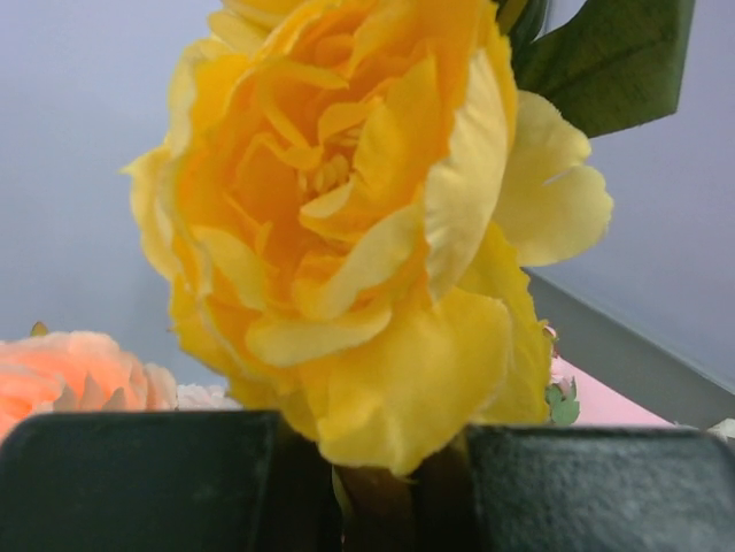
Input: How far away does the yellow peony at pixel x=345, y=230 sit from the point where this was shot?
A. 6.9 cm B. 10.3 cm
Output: A
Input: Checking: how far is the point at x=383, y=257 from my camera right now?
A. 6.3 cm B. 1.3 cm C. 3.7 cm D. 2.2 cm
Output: A
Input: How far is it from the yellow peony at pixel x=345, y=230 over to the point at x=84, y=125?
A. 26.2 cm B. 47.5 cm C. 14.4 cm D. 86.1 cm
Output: B
